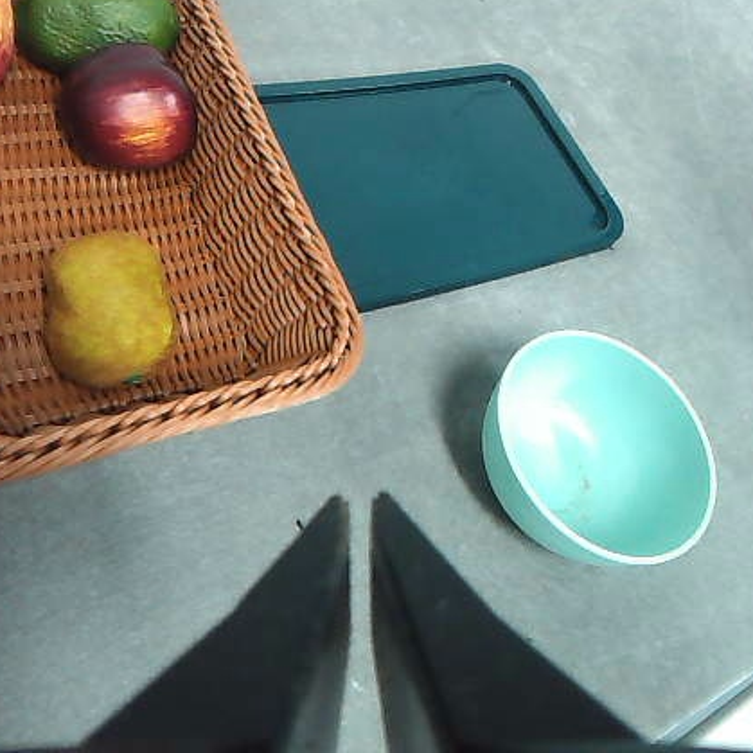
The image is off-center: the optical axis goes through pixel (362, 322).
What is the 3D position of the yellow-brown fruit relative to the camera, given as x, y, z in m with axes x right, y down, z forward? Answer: [-0.103, -0.006, 0.335]
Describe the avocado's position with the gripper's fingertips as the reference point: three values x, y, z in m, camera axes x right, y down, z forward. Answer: [-0.136, -0.186, 0.289]
